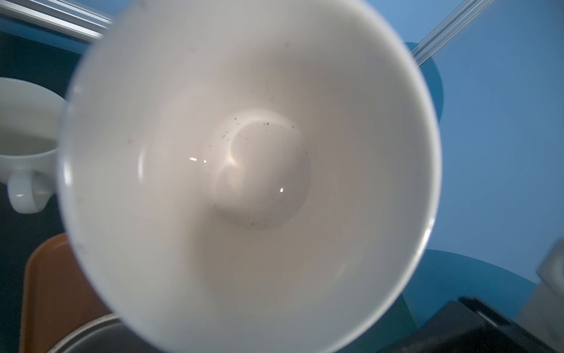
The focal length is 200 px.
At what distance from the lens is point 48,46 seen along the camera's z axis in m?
0.306

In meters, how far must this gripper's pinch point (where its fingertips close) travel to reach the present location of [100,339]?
0.149

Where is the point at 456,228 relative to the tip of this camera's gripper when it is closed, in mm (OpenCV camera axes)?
(466, 40, 418)

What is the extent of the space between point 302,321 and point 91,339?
0.172 m

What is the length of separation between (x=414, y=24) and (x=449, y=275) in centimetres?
61.4

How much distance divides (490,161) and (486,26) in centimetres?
29.8

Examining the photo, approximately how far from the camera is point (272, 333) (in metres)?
0.069

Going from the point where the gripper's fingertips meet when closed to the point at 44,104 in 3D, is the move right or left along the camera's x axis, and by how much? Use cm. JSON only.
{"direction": "left", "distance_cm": 24.1}

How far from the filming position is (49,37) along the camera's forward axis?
304mm

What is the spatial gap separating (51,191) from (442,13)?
2.680 ft

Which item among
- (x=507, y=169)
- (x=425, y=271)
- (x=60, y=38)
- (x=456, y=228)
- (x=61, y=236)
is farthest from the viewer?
(x=425, y=271)

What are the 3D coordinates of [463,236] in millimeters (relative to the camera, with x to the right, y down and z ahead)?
(476, 108, 503)

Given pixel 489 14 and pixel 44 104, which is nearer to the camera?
pixel 44 104

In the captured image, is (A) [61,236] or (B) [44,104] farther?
(A) [61,236]

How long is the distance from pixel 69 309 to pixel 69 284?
2.5 cm

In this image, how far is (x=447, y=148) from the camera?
524 mm

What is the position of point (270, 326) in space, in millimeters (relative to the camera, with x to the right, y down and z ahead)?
(-3, 44, 70)

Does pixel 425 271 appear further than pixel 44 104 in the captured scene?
Yes

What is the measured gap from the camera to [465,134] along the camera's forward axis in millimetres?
497

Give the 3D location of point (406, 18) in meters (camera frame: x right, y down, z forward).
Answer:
(0.308, -0.389, 0.473)

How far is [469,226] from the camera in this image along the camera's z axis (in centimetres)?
49.5

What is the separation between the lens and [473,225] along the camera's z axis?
489 millimetres

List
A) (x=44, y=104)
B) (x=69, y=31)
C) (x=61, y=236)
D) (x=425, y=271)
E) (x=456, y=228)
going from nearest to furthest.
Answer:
(x=44, y=104), (x=61, y=236), (x=69, y=31), (x=456, y=228), (x=425, y=271)

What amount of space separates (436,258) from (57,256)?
30.43 inches

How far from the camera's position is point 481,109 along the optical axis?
476 millimetres

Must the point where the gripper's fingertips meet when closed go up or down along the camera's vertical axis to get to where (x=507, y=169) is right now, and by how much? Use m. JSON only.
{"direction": "up", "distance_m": 0.099}

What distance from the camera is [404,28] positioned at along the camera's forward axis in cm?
49.6
